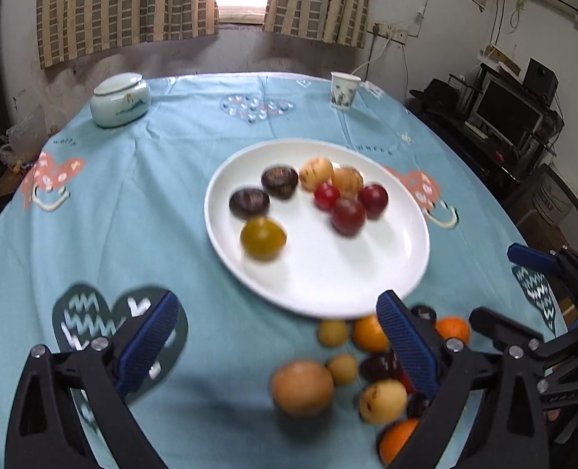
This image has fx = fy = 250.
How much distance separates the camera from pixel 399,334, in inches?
3.6 in

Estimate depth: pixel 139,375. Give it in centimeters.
6.7 cm

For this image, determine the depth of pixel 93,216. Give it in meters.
0.240 m

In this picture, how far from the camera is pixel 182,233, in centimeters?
25.1 cm

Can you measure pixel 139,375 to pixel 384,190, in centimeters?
29.2 cm

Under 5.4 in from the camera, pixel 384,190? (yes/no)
no

